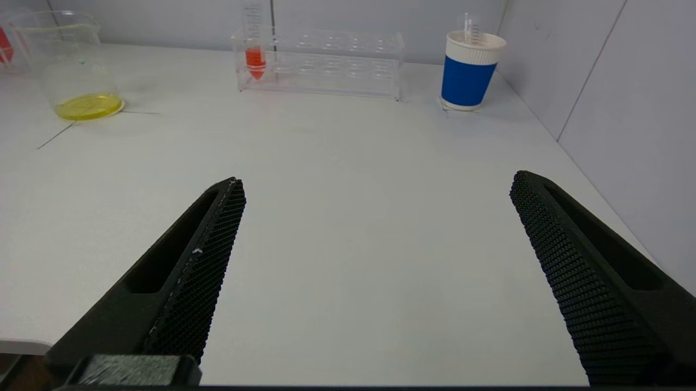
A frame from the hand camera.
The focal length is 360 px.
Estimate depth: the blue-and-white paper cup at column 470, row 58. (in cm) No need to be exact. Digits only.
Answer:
45
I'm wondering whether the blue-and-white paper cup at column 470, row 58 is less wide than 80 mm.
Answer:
yes
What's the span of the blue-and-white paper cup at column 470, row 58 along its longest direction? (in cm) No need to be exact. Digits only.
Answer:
9
